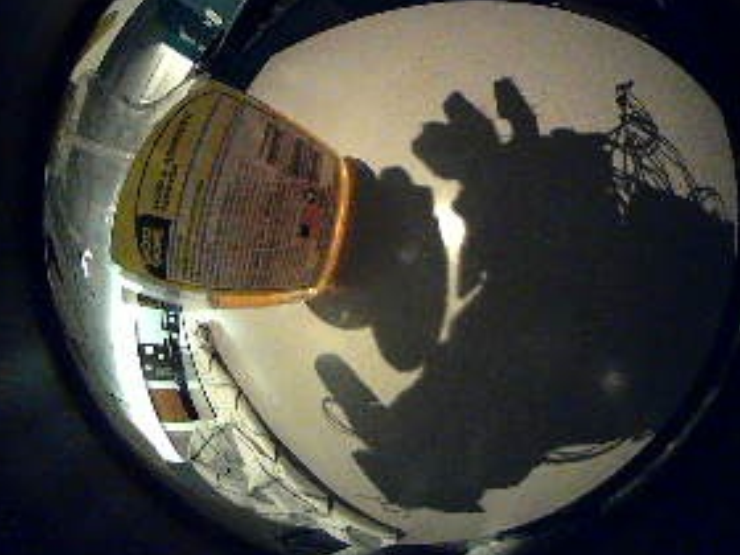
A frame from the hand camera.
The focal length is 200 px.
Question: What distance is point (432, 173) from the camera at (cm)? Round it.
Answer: I'd say 8 cm.

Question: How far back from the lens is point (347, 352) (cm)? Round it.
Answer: 11 cm or so.

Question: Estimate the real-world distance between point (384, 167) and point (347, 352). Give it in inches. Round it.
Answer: My estimate is 4 in.

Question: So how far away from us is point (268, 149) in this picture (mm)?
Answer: The depth is 64 mm.

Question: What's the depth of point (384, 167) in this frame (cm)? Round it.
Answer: It's roughly 9 cm from the lens.

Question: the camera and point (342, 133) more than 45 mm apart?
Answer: Yes

